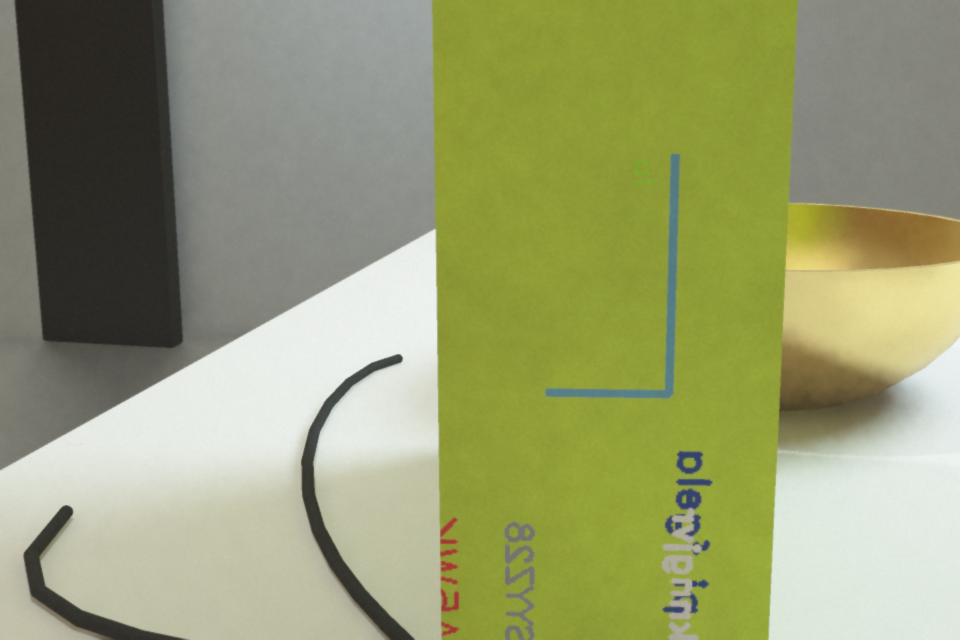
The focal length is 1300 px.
point (713, 439) to point (779, 358) straight line (cm): 2
point (713, 439)/point (94, 519) farther from lens: point (94, 519)
point (800, 110) depth (from camera) (cm): 366
